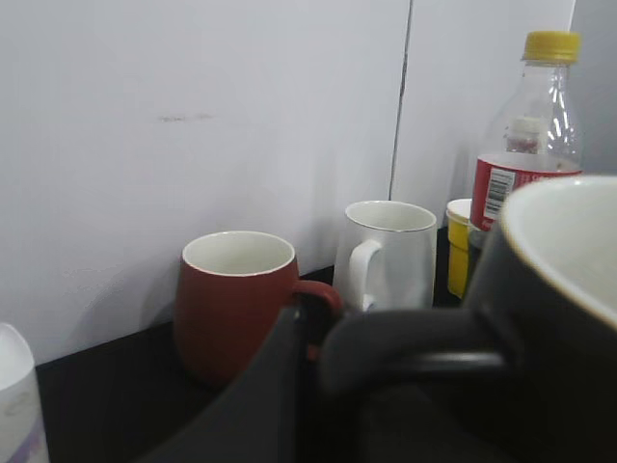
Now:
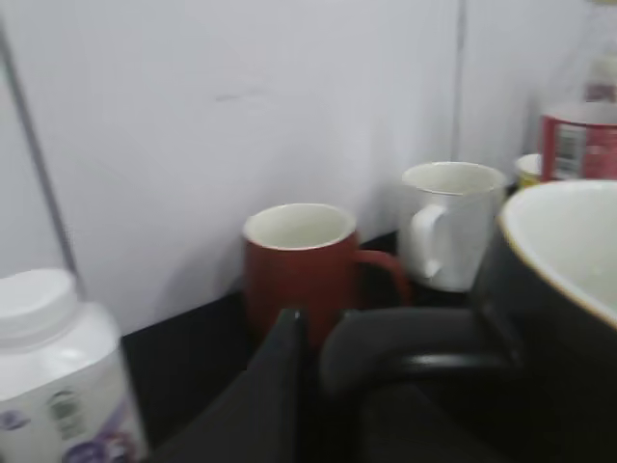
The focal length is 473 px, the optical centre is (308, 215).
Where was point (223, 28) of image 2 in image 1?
[76, 35]
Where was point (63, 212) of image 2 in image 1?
out of view
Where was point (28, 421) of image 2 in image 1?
out of view
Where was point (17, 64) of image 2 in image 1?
out of view
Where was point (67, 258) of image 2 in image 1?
out of view
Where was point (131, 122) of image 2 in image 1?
out of view
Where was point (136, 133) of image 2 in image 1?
out of view
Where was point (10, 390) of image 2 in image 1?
out of view
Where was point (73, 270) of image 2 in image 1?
out of view
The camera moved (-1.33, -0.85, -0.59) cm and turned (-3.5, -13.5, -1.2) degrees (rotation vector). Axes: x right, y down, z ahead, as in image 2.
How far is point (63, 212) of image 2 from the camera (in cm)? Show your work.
Match in image 1: out of view, so can't triangulate
Estimated depth ≈ 32.8 cm
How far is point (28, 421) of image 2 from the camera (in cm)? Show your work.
Match in image 1: out of view, so can't triangulate
Estimated depth ≈ 19.5 cm
